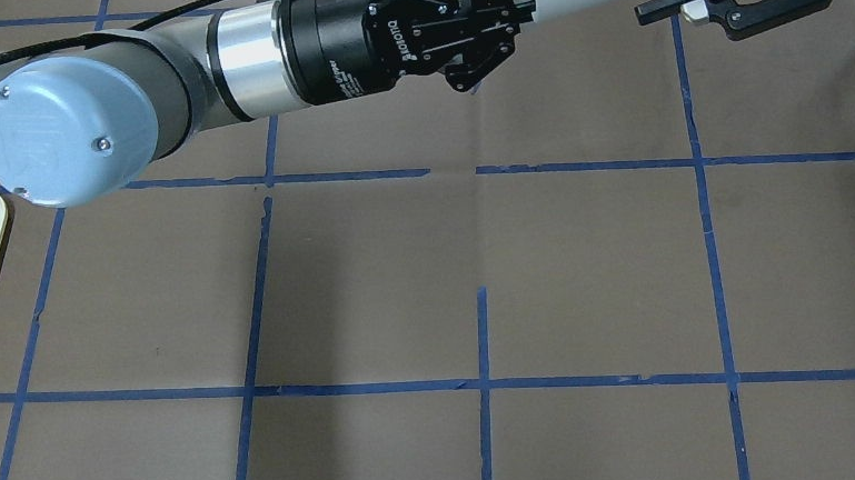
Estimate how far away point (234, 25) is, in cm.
50.1
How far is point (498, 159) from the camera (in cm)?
89.1
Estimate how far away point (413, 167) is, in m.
0.895
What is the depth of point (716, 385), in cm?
77.3
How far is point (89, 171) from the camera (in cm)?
39.8
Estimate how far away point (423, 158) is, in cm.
89.8
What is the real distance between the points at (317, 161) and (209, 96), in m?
0.398
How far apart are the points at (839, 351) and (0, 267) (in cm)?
90.0
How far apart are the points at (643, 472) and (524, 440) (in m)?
0.116
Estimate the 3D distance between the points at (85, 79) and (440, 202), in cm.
50.5
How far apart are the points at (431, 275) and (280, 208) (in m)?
0.191
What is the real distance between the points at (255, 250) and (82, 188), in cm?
46.5
